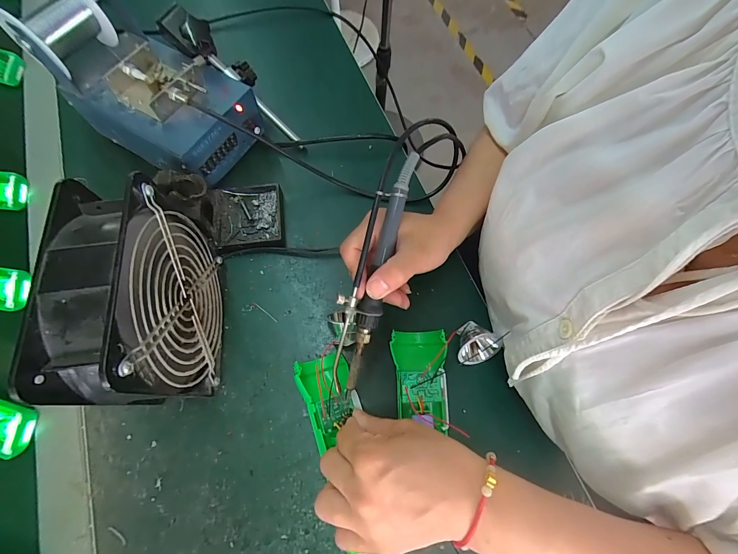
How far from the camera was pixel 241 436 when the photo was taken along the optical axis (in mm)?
299

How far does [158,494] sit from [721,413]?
384mm

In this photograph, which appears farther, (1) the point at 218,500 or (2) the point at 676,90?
(1) the point at 218,500

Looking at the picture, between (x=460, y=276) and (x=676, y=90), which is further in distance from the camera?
(x=460, y=276)

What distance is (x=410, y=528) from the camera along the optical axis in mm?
203

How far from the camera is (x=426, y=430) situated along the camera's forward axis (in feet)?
0.77

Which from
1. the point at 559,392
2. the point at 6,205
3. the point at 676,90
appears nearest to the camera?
the point at 676,90

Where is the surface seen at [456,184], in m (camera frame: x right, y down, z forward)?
(0.090, -0.095, 0.345)

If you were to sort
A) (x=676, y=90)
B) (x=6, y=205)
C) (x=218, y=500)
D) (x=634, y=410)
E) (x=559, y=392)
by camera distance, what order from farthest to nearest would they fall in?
(x=6, y=205) > (x=218, y=500) > (x=559, y=392) > (x=634, y=410) > (x=676, y=90)

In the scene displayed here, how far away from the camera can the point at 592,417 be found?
0.709 feet

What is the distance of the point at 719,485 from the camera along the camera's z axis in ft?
0.54

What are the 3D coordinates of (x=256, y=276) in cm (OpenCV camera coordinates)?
(-11.8, -0.1, 35.1)

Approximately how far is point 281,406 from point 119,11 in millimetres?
396

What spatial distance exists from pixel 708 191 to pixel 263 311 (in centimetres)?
33.3

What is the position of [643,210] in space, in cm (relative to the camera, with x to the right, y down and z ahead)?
(15.0, -3.6, 18.3)

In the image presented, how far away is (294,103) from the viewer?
0.63m

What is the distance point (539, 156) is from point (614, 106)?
5.8 centimetres

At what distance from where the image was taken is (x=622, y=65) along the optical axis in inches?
7.11

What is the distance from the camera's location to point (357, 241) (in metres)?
0.27

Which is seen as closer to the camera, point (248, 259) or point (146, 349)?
point (146, 349)

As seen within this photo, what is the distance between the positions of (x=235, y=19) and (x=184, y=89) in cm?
20.5

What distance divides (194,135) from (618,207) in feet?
1.16

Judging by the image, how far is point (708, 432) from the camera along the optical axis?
0.17 metres
